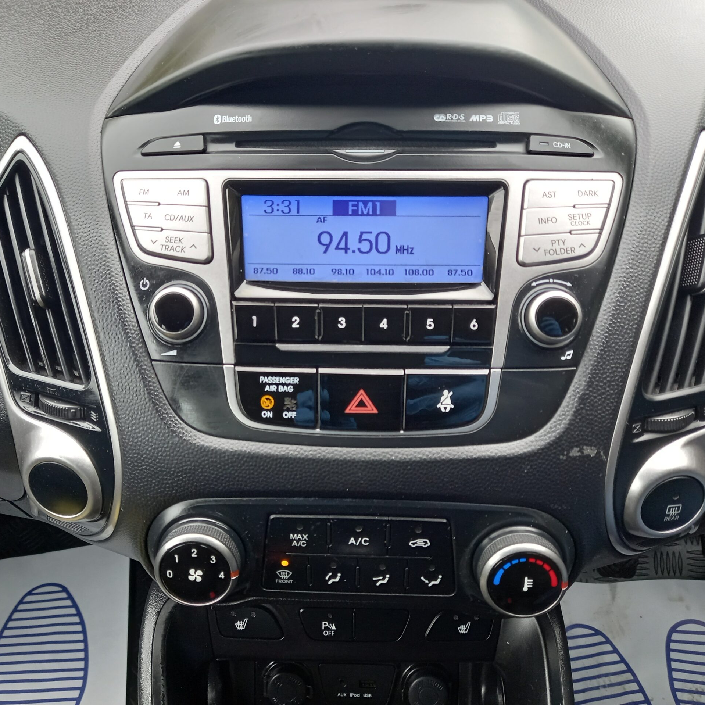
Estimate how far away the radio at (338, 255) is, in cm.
36.2
